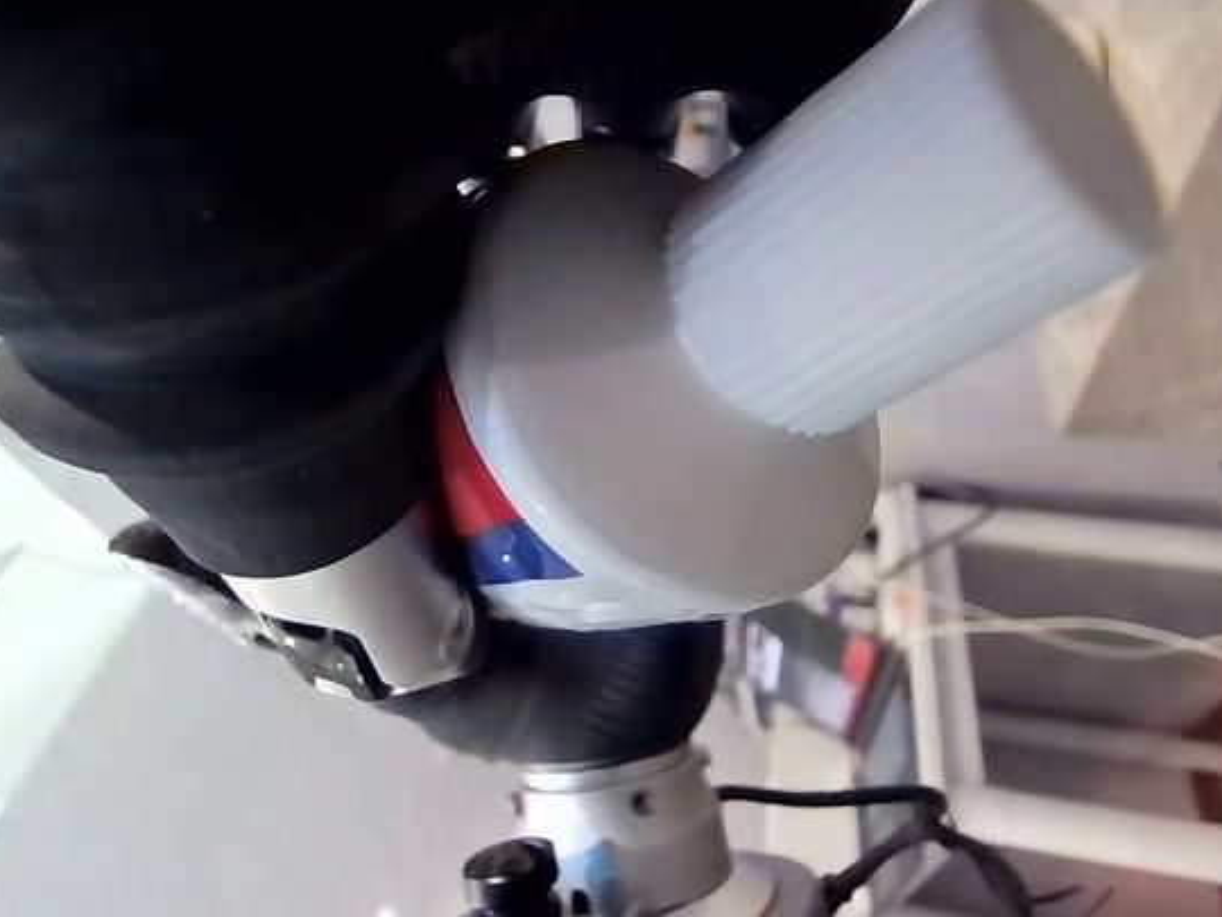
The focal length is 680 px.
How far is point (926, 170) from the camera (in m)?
0.075
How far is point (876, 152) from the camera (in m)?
0.078
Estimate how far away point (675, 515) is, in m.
0.098
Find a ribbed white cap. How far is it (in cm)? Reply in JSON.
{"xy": [956, 191], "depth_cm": 7.4}
